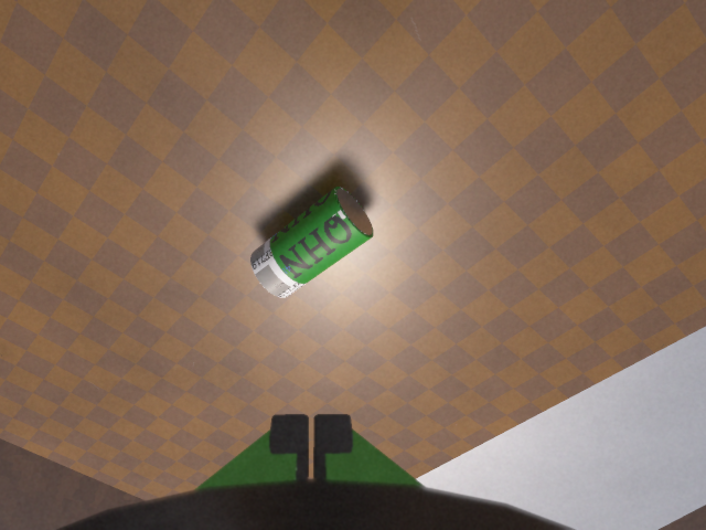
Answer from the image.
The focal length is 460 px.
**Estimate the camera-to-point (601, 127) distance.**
18.6 centimetres

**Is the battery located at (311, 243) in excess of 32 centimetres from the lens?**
No

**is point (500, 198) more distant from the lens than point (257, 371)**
No

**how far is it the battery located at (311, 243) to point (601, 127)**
12.4 centimetres

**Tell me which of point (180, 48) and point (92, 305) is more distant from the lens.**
Point (92, 305)

